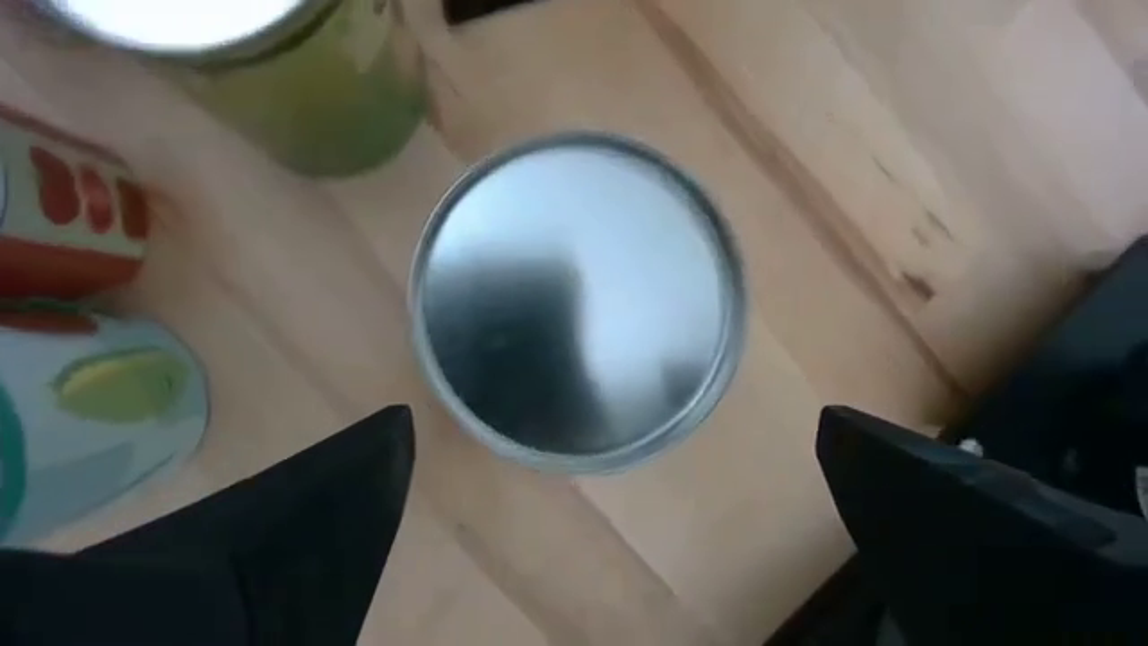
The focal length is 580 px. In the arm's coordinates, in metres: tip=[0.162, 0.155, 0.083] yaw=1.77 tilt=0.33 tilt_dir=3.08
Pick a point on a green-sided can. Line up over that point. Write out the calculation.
Green-sided can: pixel (287, 72)
Where the gripper would land: (576, 369)
Offset right in the image: about -0.069 m
Offset up in the image: about 0.070 m
Image right, in the arm's axes = (cos(yaw), sin(yaw)) = (cos(1.77), sin(1.77)) = (-0.198, 0.980)
Image up, in the arm's axes = (-sin(yaw), cos(yaw)) = (-0.980, -0.198)
Move = offset right * image right + offset up * image up = -0.069 * (-0.198, 0.980) + 0.070 * (-0.980, -0.198) = (-0.055, -0.081) m
Goal = tip + move = (0.162, 0.155) + (-0.055, -0.081) = (0.107, 0.074) m
Length of the move = sqrt((-0.055)^2 + (-0.081)^2) = 0.098 m
Lined up before the move (within 0.02 m)? 0.098 >= 0.02, so no
